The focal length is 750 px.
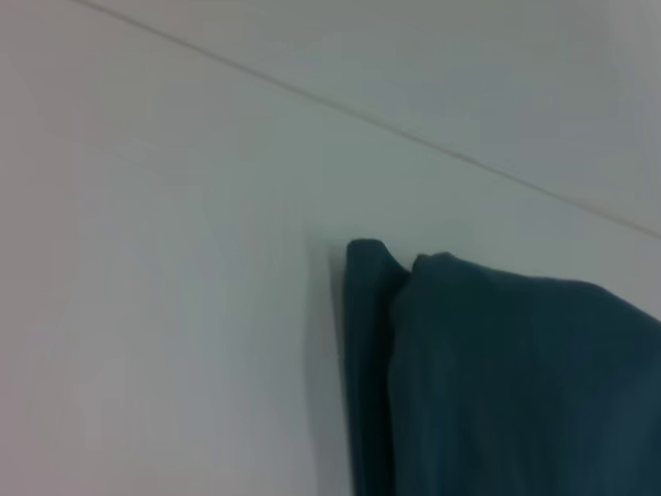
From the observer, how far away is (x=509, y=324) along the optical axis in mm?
289

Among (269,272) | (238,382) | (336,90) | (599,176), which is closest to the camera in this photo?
(238,382)

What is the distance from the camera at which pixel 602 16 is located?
1.820ft

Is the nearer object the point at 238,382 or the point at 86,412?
the point at 86,412

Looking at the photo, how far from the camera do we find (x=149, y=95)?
0.896 ft

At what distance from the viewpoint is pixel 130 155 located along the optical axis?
0.251 m

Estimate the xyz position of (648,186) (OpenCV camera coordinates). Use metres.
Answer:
(0.175, -0.034, 0.427)

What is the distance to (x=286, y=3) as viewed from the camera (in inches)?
14.06

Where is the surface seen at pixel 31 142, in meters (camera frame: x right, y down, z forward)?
(-0.093, -0.033, 0.233)

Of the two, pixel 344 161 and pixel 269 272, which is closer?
pixel 269 272

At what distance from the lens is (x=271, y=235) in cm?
26.2

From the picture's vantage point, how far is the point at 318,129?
31.1cm

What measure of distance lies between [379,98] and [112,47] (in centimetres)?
12.3

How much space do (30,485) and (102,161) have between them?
4.27 inches

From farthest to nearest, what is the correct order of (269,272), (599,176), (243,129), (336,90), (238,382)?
(599,176) → (336,90) → (243,129) → (269,272) → (238,382)

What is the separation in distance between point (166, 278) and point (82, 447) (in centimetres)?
6.0

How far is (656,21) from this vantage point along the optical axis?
610 mm

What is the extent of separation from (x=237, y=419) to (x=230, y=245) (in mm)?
63

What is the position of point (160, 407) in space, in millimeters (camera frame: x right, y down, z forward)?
(-46, 43, 202)

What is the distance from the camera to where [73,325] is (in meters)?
0.204

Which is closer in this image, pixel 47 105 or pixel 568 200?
pixel 47 105

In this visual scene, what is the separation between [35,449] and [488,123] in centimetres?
27.5

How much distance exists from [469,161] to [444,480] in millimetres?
168
